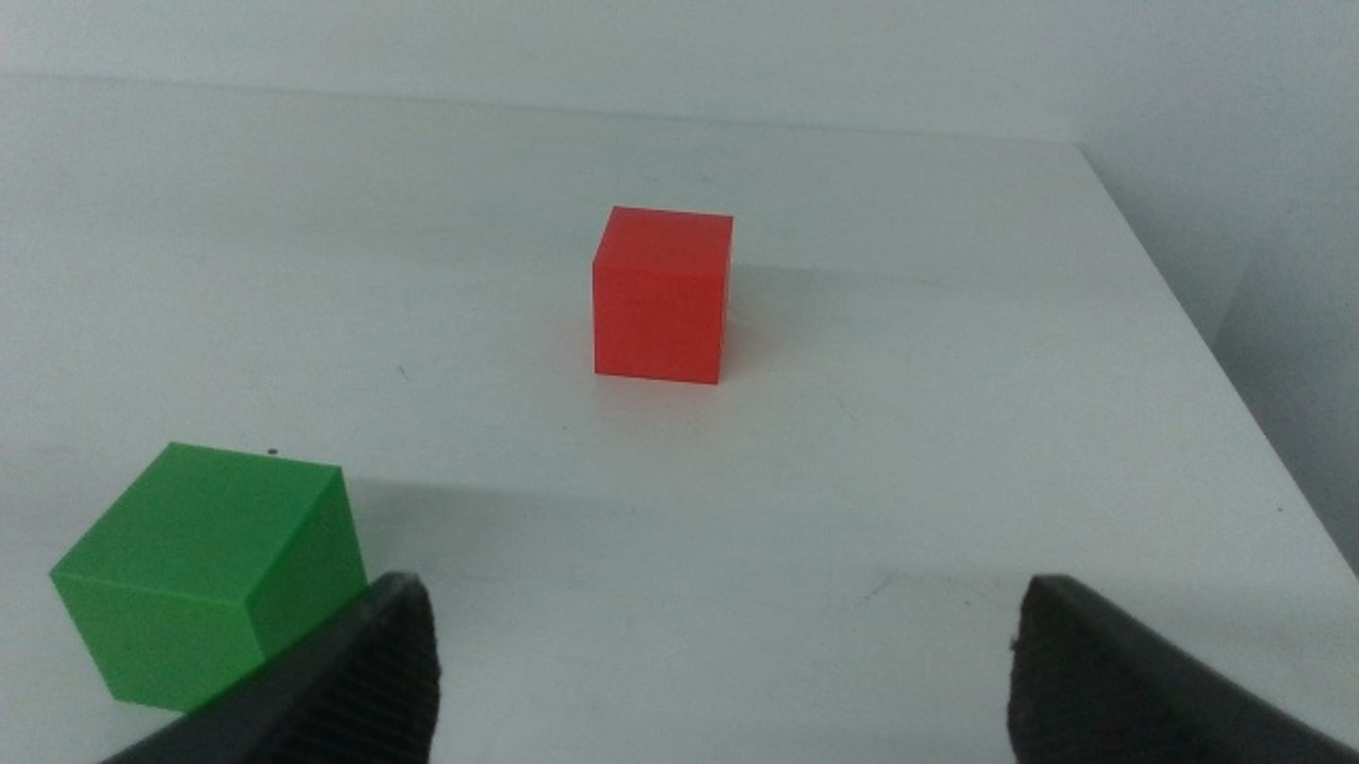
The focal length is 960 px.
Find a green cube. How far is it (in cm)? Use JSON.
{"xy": [209, 569], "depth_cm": 23.3}
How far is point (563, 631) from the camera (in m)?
0.280
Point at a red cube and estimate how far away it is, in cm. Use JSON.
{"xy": [661, 293], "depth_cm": 35.8}
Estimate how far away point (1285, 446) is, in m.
0.602
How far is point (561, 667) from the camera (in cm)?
26.9
